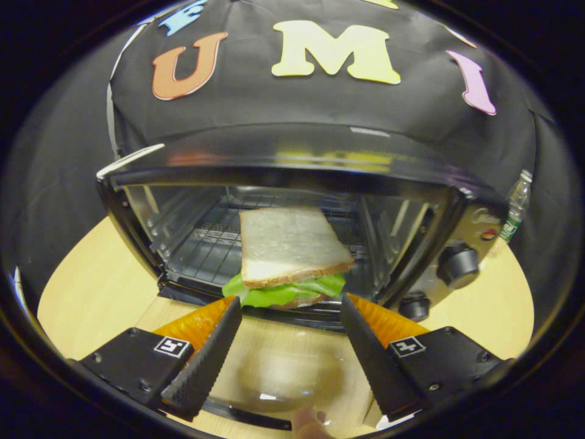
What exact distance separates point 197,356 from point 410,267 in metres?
0.17

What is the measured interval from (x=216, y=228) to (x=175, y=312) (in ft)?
0.53

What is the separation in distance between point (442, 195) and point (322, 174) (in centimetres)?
7.5

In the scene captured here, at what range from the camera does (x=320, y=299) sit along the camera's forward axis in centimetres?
18.6

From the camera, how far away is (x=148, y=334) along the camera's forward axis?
0.06 meters

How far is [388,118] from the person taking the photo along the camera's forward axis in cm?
42.1

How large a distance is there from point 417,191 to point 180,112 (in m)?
0.58

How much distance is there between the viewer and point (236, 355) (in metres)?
0.16

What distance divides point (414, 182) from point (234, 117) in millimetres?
485

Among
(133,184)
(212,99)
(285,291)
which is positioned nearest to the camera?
(133,184)

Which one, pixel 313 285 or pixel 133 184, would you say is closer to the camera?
pixel 133 184

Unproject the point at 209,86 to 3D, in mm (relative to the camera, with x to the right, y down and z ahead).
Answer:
(-210, -388, 358)

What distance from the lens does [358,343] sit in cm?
9.1

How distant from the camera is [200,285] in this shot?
0.21 m

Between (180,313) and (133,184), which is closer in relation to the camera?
(133,184)

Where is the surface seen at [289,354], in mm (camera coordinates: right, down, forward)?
(-3, 161, 161)

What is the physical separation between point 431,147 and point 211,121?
2.042 feet

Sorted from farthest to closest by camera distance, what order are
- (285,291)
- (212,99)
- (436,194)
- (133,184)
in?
(212,99), (285,291), (133,184), (436,194)

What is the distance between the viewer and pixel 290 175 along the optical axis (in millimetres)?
105

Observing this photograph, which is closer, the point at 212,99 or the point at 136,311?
the point at 136,311

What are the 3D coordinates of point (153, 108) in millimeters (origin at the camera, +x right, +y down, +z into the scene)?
(-416, -385, 385)

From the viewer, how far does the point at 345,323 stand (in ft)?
0.40

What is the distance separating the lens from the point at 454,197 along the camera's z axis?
0.291 ft
